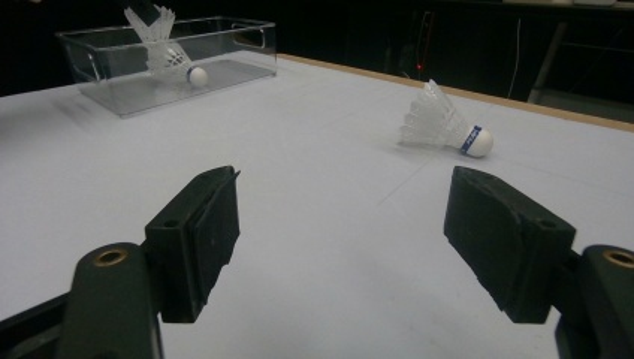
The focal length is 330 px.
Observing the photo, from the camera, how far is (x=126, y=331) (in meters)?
0.047

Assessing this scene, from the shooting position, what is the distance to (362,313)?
164 millimetres

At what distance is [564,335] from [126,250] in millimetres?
91

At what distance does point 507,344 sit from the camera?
0.149m

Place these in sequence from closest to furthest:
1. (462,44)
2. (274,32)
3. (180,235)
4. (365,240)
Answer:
(180,235) < (365,240) < (274,32) < (462,44)

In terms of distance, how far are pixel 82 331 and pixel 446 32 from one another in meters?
1.890

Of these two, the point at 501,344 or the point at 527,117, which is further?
the point at 527,117

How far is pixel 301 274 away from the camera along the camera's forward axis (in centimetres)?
18.5

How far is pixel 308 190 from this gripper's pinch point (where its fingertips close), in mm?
144

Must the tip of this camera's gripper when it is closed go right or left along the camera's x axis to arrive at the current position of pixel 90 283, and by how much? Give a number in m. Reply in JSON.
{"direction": "left", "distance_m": 0.048}

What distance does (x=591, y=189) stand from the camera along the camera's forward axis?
0.838 ft

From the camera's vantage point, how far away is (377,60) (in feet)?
5.386

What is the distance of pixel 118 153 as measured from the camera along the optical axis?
306 mm

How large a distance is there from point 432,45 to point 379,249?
1.790 m

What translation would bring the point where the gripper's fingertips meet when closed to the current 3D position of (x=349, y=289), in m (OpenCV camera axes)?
(0.009, 0.053, 0.064)

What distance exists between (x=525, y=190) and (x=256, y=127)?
25.9cm

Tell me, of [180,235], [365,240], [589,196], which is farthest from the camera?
[589,196]

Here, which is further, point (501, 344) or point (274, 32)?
point (274, 32)

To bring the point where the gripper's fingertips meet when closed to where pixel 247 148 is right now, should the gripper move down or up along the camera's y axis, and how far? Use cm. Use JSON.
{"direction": "up", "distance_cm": 3.6}

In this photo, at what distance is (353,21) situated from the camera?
4.538 ft

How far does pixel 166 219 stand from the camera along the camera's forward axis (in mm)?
68

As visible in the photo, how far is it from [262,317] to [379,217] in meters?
0.105

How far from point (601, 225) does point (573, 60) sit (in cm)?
146.2

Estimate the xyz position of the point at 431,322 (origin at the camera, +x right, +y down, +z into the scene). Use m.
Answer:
(0.057, 0.070, 0.159)

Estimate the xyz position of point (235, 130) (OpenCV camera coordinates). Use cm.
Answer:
(-8.6, -5.2, 34.8)

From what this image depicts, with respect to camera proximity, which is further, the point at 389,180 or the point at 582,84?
the point at 582,84

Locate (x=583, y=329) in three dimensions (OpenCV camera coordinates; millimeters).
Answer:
(51, 29, 62)
